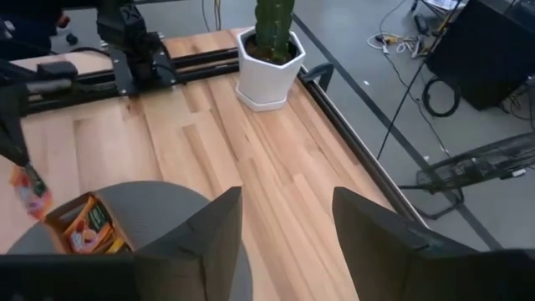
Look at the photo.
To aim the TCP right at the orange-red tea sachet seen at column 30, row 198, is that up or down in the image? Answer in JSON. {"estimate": "down"}
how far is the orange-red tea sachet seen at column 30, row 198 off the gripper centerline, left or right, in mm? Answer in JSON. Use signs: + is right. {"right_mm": -272}
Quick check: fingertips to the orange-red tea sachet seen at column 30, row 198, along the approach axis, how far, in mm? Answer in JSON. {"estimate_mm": 165}
